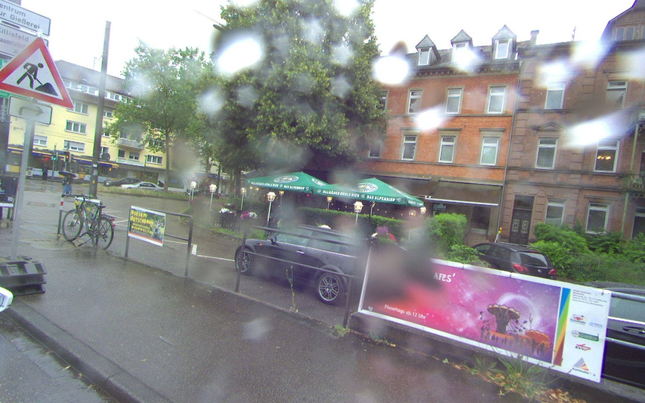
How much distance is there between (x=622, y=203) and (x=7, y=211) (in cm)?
2846

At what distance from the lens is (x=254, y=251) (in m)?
7.79

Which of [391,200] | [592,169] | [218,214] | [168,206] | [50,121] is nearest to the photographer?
[50,121]

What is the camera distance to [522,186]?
21592 mm

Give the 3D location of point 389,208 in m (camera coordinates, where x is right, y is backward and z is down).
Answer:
(5.11, -26.03, -0.19)

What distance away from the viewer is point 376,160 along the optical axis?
87.2 ft

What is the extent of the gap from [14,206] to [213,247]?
577 cm

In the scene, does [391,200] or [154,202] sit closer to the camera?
[391,200]

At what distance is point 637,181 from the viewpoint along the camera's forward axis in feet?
61.3

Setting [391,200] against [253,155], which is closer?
[391,200]

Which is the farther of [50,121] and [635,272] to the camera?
[635,272]

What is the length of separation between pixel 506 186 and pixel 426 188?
5.19m

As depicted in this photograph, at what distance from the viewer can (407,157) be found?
3118 centimetres

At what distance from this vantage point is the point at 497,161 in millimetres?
22630

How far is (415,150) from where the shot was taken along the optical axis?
82.8ft

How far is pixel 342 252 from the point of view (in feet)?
21.8

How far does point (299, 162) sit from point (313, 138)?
553 cm

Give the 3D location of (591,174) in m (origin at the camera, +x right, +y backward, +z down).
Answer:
(16.08, -19.93, -2.09)

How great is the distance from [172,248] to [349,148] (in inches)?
532

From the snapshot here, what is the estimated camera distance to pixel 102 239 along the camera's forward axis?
7.15m

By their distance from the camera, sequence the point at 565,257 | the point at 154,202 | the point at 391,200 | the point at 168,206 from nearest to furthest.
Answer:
the point at 391,200 < the point at 565,257 < the point at 168,206 < the point at 154,202

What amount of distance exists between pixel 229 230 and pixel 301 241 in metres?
9.31

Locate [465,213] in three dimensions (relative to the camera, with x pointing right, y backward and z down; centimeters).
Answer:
(994, -2336, 16)
